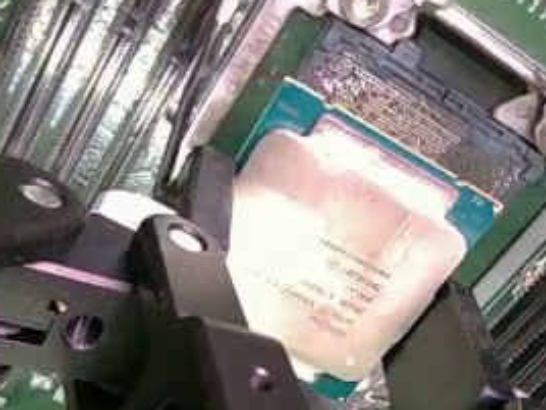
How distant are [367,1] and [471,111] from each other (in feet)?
0.099

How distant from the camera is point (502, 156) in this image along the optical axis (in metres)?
0.164

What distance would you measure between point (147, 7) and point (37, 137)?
0.117ft

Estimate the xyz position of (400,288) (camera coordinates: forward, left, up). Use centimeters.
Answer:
(15.4, -2.4, -1.6)

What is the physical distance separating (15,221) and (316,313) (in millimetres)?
71

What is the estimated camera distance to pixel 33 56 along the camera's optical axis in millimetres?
161

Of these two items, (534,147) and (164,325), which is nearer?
(164,325)

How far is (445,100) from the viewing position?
160 millimetres

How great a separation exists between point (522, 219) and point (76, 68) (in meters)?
0.096

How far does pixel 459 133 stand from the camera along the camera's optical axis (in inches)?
6.42

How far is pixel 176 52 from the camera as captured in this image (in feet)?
0.527

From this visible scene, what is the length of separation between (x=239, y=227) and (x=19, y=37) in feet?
0.187

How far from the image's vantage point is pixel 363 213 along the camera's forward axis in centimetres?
14.8

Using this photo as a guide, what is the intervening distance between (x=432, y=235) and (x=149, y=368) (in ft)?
0.231

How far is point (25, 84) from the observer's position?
16.3 centimetres

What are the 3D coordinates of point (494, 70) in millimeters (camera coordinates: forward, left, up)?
(160, -42, 25)

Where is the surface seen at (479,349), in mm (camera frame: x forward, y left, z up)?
(136, -35, -25)

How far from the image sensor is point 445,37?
6.19 inches

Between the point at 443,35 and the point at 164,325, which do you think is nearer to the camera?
the point at 164,325

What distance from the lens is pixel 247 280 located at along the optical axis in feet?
0.498

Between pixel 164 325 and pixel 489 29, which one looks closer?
pixel 164 325
